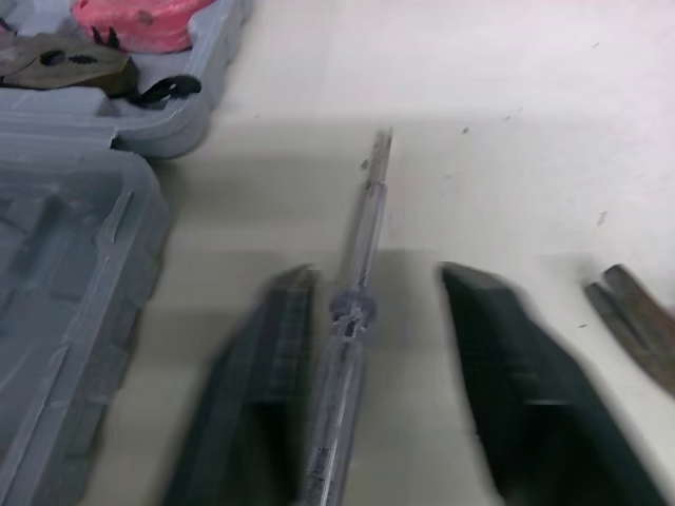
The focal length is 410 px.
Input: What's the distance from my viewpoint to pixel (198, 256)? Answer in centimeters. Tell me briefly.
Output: Pixel (198, 256) sits 12.7 centimeters from the camera.
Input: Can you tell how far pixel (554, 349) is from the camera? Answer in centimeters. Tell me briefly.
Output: Pixel (554, 349) lies at roughly 6.7 centimeters from the camera.
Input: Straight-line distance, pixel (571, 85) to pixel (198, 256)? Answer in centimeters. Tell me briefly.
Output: Between pixel (571, 85) and pixel (198, 256), the distance is 15.0 centimeters.
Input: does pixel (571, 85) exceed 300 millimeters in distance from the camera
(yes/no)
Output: no
